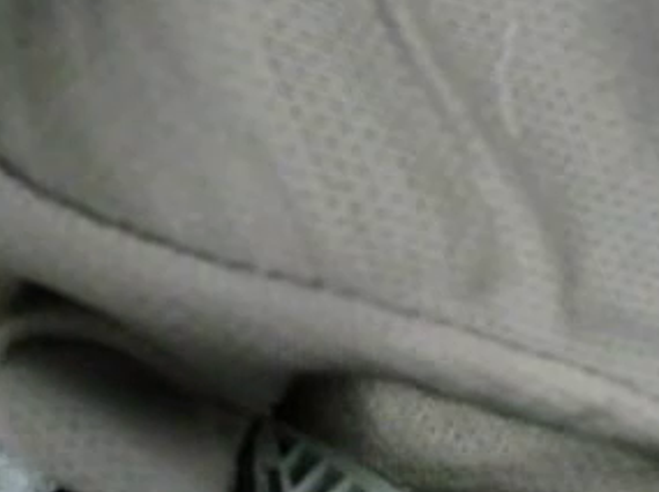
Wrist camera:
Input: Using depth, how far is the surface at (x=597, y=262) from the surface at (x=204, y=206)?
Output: 0.044 m.
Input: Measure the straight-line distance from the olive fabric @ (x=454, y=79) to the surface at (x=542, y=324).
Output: 0.029 m.
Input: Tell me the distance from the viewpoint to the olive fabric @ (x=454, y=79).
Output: 0.115 m.
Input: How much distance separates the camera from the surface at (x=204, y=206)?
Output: 0.109 m.
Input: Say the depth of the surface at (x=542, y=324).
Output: 0.119 m.
